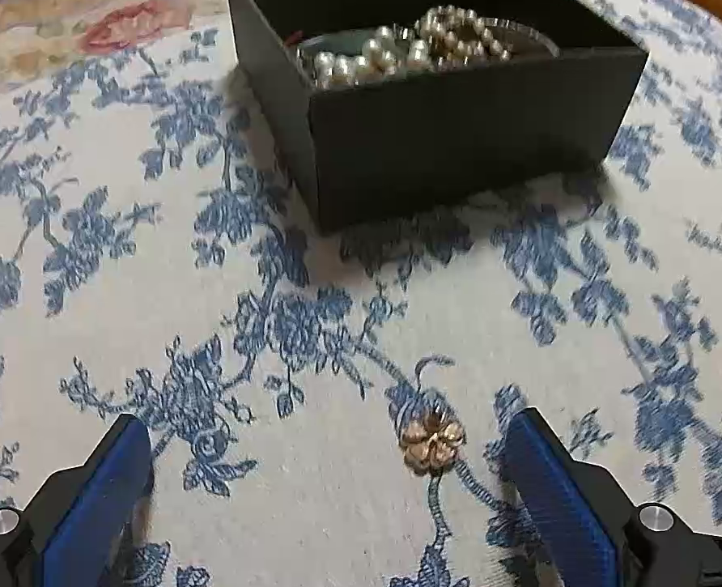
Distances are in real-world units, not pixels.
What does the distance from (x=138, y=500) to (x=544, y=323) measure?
127 mm

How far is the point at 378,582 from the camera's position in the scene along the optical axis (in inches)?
4.16

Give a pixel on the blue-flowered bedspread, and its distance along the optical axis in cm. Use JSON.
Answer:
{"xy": [23, 219], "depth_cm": 16.6}

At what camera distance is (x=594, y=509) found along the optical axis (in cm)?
7.7

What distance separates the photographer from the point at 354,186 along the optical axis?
0.481 feet

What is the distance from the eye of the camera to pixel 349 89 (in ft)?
0.38

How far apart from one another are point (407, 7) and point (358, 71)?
3.26 inches

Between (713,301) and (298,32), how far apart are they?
0.21m

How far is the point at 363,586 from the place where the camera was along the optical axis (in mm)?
105

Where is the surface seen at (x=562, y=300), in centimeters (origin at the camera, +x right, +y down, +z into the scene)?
(6.5, 0.3, 15.1)

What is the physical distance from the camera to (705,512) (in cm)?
11.1

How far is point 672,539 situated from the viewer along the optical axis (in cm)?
6.5

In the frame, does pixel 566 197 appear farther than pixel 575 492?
Yes

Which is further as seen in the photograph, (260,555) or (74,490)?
(260,555)

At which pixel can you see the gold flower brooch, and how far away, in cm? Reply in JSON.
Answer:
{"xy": [432, 439], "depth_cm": 12.6}

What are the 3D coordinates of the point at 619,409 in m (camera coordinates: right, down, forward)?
(0.077, 0.034, 0.131)

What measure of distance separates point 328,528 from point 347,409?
0.03m

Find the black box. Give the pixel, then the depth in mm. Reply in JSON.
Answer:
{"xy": [436, 121], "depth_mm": 136}

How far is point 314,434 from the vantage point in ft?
0.41

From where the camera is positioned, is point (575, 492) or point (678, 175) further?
point (678, 175)
